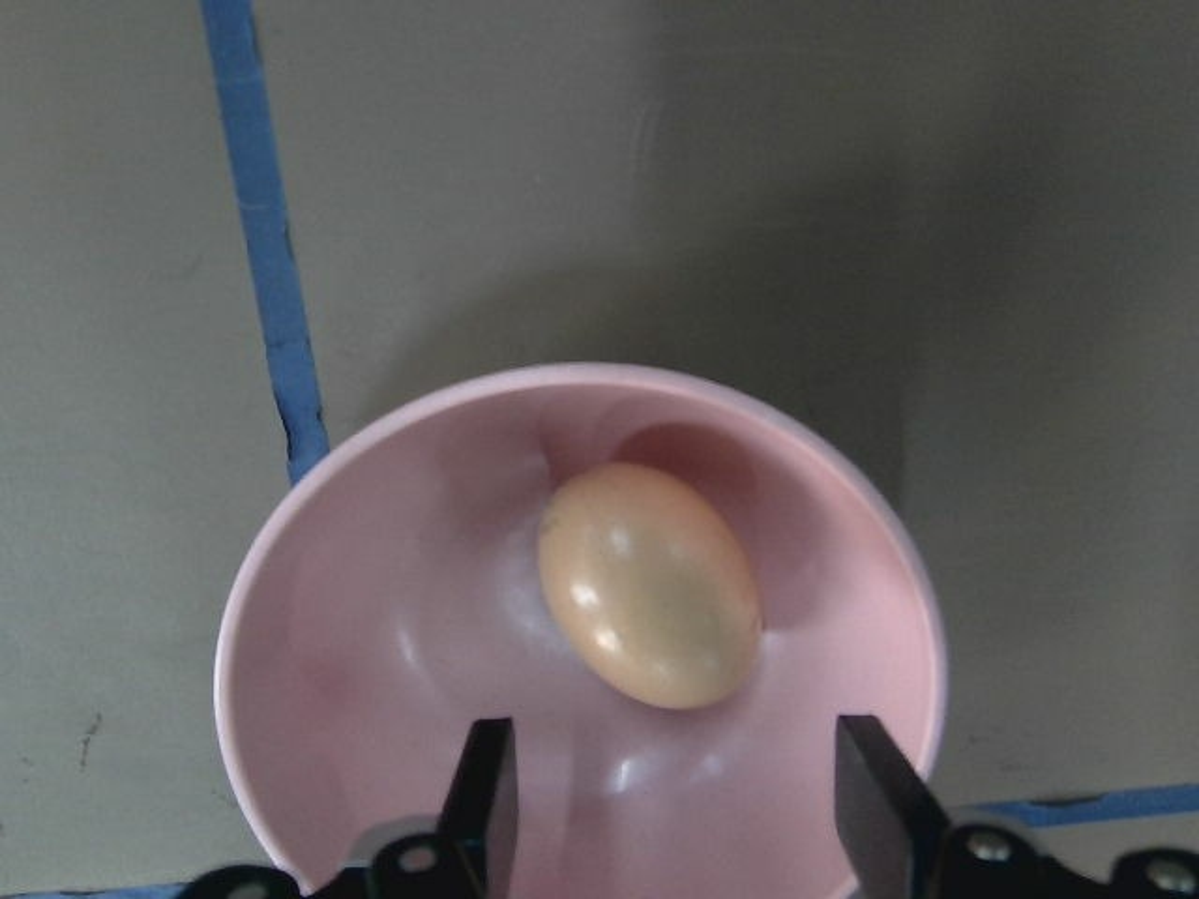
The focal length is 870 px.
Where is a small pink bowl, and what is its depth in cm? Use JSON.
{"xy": [384, 626], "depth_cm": 19.4}
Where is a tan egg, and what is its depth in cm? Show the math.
Location: (647, 579)
Edge pixels: (577, 477), (723, 695)
Apparent size = sqrt((723 - 577)^2 + (695 - 477)^2) = 262 px
Actual size ≈ 5.6 cm
Depth = focal length * actual size / apparent size = 870 * 5.6 / 262 = 18.6 cm
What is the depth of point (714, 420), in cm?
16.2
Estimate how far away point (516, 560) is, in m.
0.201
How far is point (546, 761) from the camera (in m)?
0.211
